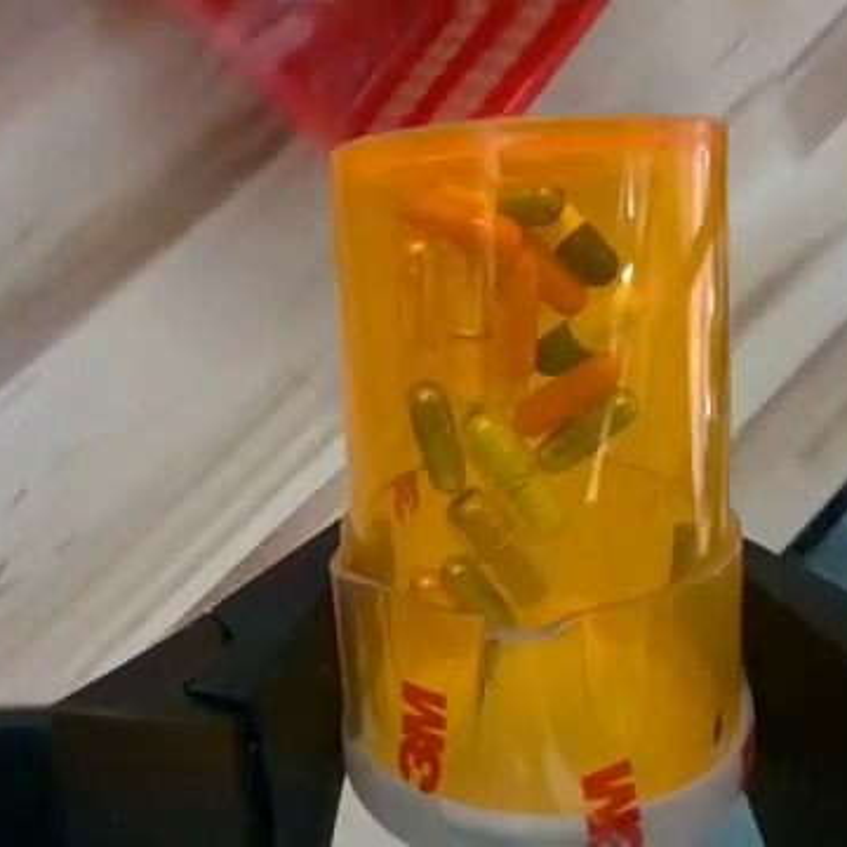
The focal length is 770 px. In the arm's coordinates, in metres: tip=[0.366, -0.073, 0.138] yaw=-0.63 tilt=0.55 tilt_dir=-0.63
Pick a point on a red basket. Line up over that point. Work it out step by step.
Red basket: pixel (368, 67)
Going straight down, the gripper lands at: (250, 355)
Gap right in the picture ≈ 0.016 m
Gap up in the picture ≈ 0.073 m
Picture right, in the arm's axes = (cos(yaw), sin(yaw)) = (cos(-0.63), sin(-0.63)) = (0.808, -0.589)
Picture up, in the arm's axes = (-sin(yaw), cos(yaw)) = (0.589, 0.808)
Move = gap right * picture right + gap up * picture up = 0.016 * (0.808, -0.589) + 0.073 * (0.589, 0.808) = (0.056, 0.050) m
Goal = tip + move = (0.366, -0.073) + (0.056, 0.050) = (0.422, -0.023) m
Distance to move = sqrt(0.056^2 + 0.050^2) = 0.075 m
Lined up before moving (within 0.02 m)? 0.075 >= 0.02, so no
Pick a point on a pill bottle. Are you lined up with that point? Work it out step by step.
Pill bottle: pixel (537, 568)
Going straight down, the gripper lands at: (250, 355)
Gap right in the picture ≈ -0.021 m (measured in the arm's xy plane; from this camera angle, the point appears right of the landing spot)
Gap up in the picture ≈ 0.019 m (measured in the arm's xy plane; from this camera angle, the point appears below the landing spot)
Picture right, in the arm's axes = (cos(yaw), sin(yaw)) = (cos(-0.63), sin(-0.63)) = (0.808, -0.589)
Picture up, in the arm's axes = (-sin(yaw), cos(yaw)) = (0.589, 0.808)
Move = gap right * picture right + gap up * picture up = -0.021 * (0.808, -0.589) + 0.019 * (0.589, 0.808) = (-0.006, 0.028) m
Goal = tip + move = (0.366, -0.073) + (-0.006, 0.028) = (0.360, -0.045) m
Distance to move = sqrt((-0.006)^2 + 0.028^2) = 0.029 m
Lined up (within 0.02 m)? 0.029 >= 0.02, so no
